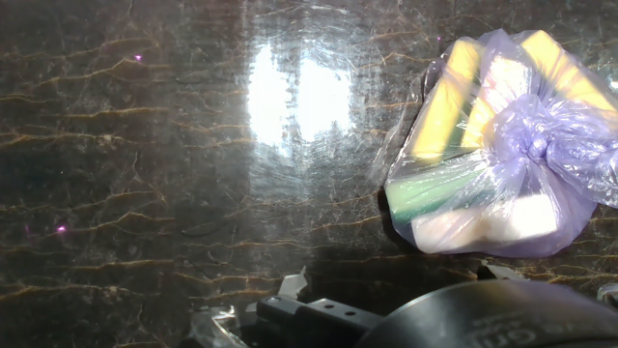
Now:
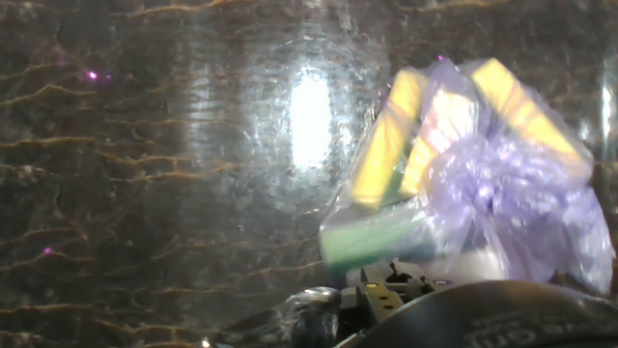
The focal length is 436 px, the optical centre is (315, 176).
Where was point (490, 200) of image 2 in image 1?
[543, 150]
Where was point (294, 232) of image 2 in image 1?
[352, 191]
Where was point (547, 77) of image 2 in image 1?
[582, 48]
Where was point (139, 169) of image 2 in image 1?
[210, 136]
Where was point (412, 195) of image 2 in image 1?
[475, 149]
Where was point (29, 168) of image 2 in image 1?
[108, 137]
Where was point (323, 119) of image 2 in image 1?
[377, 88]
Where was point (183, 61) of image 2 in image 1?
[248, 36]
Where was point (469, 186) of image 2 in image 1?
[525, 139]
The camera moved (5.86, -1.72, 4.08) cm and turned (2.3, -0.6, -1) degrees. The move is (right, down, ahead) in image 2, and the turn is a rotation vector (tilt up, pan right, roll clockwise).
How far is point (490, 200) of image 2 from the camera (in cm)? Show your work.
Match in image 1: (543, 150)
Lens distortion: small
With the camera's turn undone = (543, 150) rotated by (-2.3, 0.6, 1) degrees = (549, 171)
Shift in x = 549 - 490 = 59 px
Pixels from centre = 549 - 315 = 234 px
Depth = (focal length * move right - pixels from centre * move ahead) / shift = (436 * 5.86 - 234 * 4.08) / 59 = (2554.96 - 954.72) / 59 = 1600.24 / 59 = 27.1 cm
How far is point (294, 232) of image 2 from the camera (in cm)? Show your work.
Match in image 1: (352, 191)
Lens distortion: small
With the camera's turn undone = (352, 191) rotated by (-2.3, 0.6, 1) degrees = (356, 209)
Shift in x = 356 - 294 = 62 px
Pixels from centre = 356 - 315 = 41 px
Depth = (focal length * move right - pixels from centre * move ahead) / shift = (436 * 5.86 - 41 * 4.08) / 62 = (2554.96 - 167.28) / 62 = 2387.68 / 62 = 38.5 cm
